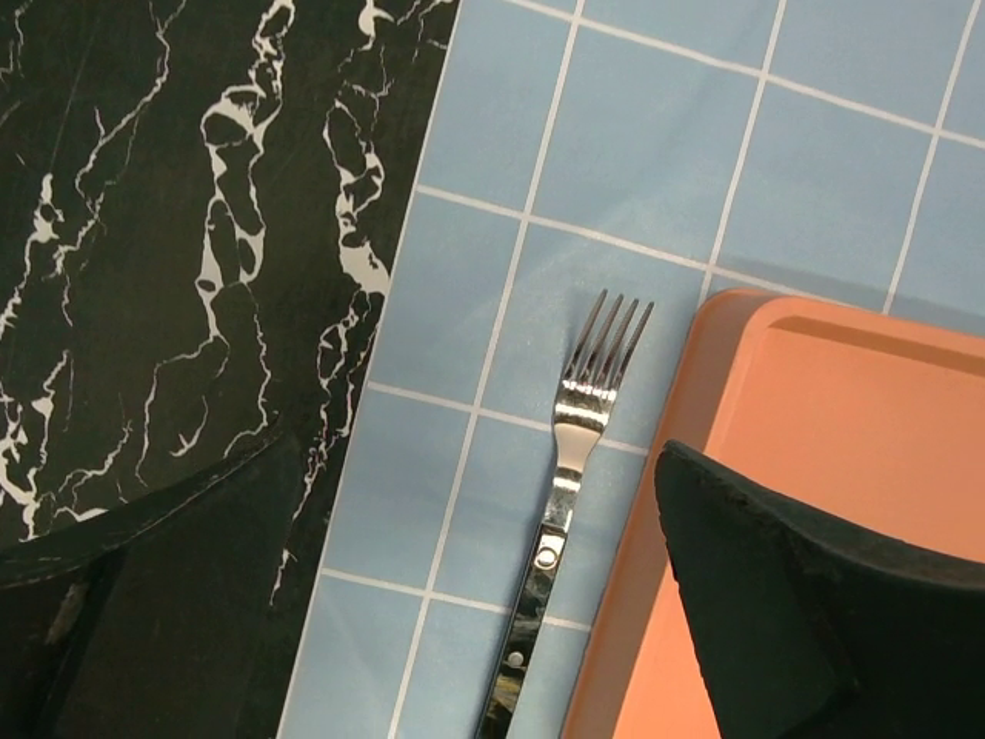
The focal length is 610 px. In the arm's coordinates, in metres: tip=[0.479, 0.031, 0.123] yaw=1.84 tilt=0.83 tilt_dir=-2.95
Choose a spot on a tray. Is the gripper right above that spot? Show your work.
Tray: at (836, 404)
Going straight down, the gripper lands at: (458, 407)
Offset right in the picture ~ 0.154 m
Offset up in the picture ~ 0.002 m
Picture right, in the arm's axes = (cos(yaw), sin(yaw)) = (cos(1.84), sin(1.84)) = (-0.266, 0.964)
Picture up, in the arm's axes = (-sin(yaw), cos(yaw)) = (-0.964, -0.266)
Move = offset right * picture right + offset up * picture up = 0.154 * (-0.266, 0.964) + 0.002 * (-0.964, -0.266) = (-0.043, 0.148) m
New position = tip + move = (0.479, 0.031) + (-0.043, 0.148) = (0.436, 0.179) m
Distance to move = sqrt((-0.043)**2 + 0.148**2) = 0.154 m
Lined up (within 0.02 m)? 0.154 >= 0.02, so no
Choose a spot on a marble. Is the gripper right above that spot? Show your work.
Marble: at (210, 157)
Going straight down, the gripper lands at: (458, 407)
Offset right in the picture ~ -0.099 m
Offset up in the picture ~ 0.100 m
Picture right, in the arm's axes = (cos(yaw), sin(yaw)) = (cos(1.84), sin(1.84)) = (-0.266, 0.964)
Picture up, in the arm's axes = (-sin(yaw), cos(yaw)) = (-0.964, -0.266)
Move = offset right * picture right + offset up * picture up = -0.099 * (-0.266, 0.964) + 0.100 * (-0.964, -0.266) = (-0.070, -0.122) m
New position = tip + move = (0.479, 0.031) + (-0.070, -0.122) = (0.409, -0.091) m
Distance to move = sqrt((-0.070)**2 + (-0.122)**2) = 0.141 m
Lined up (within 0.02 m)? 0.141 >= 0.02, so no
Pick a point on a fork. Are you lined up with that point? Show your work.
Fork: at (593, 373)
Going straight down, the gripper lands at: (458, 407)
Offset right in the picture ~ 0.056 m
Offset up in the picture ~ 0.014 m
Picture right, in the arm's axes = (cos(yaw), sin(yaw)) = (cos(1.84), sin(1.84)) = (-0.266, 0.964)
Picture up, in the arm's axes = (-sin(yaw), cos(yaw)) = (-0.964, -0.266)
Move = offset right * picture right + offset up * picture up = 0.056 * (-0.266, 0.964) + 0.014 * (-0.964, -0.266) = (-0.028, 0.050) m
New position = tip + move = (0.479, 0.031) + (-0.028, 0.050) = (0.451, 0.081) m
Distance to move = sqrt((-0.028)**2 + 0.050**2) = 0.057 m
Lined up (within 0.02 m)? 0.057 >= 0.02, so no
